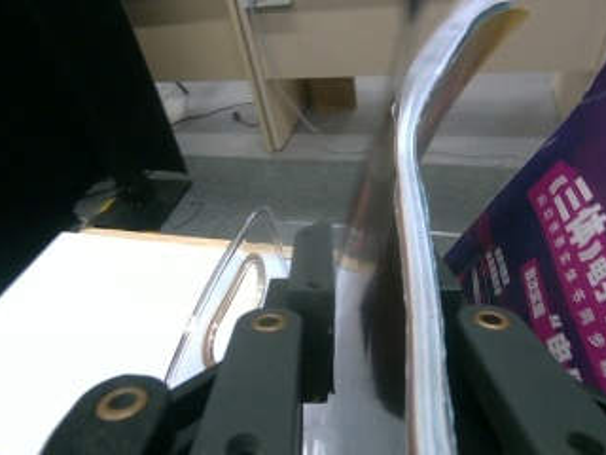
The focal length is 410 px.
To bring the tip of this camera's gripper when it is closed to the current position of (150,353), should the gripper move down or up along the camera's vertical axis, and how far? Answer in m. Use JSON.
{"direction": "down", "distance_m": 0.108}

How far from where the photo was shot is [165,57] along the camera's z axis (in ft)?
5.298

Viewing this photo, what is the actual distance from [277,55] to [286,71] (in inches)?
2.49

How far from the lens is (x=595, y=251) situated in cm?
14.2

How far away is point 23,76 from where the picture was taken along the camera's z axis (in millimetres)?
1250

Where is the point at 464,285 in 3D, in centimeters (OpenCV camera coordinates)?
(9.2, 3.3, 22.9)

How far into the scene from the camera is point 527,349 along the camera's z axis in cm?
6.1

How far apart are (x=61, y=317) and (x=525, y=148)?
62.63 inches

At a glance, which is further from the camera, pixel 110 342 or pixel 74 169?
pixel 74 169

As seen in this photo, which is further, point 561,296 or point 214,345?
point 214,345

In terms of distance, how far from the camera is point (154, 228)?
4.903 ft

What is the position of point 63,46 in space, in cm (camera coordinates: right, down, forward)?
(-69.3, -52.5, 121.5)

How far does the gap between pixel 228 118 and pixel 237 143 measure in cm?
25.7

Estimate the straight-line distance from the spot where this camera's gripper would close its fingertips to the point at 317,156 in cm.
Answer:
160.8

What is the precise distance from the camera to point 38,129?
1324 millimetres

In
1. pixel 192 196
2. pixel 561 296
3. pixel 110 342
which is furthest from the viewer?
pixel 192 196

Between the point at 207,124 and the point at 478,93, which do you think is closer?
the point at 478,93

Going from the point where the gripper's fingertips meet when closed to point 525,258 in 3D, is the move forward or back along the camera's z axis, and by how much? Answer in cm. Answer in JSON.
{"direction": "forward", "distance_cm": 7.0}

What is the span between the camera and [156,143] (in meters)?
1.427

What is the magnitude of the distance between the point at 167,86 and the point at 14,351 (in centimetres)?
233.0

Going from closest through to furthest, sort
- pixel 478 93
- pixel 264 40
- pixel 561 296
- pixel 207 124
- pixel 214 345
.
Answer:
pixel 561 296 → pixel 214 345 → pixel 264 40 → pixel 478 93 → pixel 207 124

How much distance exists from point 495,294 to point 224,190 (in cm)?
150.5

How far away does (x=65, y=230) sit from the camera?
4.845 ft

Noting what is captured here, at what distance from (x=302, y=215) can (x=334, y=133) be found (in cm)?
51.9

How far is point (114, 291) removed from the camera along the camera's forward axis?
447 millimetres

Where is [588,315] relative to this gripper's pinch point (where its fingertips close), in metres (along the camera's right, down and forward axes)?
(0.084, 0.023, 0.023)

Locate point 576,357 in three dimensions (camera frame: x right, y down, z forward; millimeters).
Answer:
(92, 44, 134)
